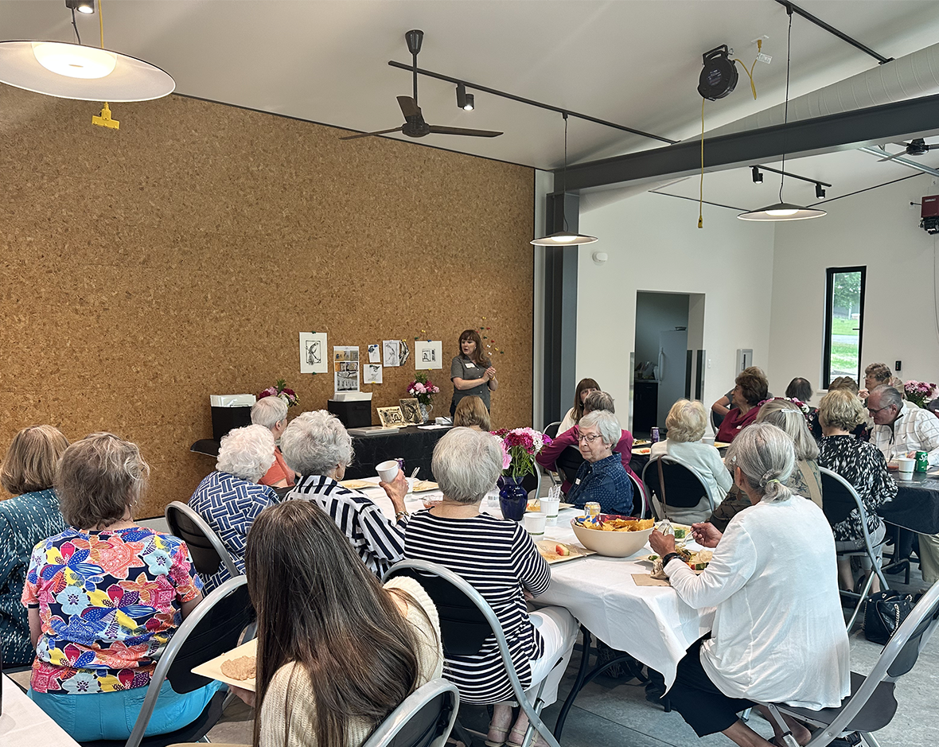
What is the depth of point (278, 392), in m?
5.848
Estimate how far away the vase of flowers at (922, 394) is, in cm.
546.1
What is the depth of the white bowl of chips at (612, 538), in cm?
259.4
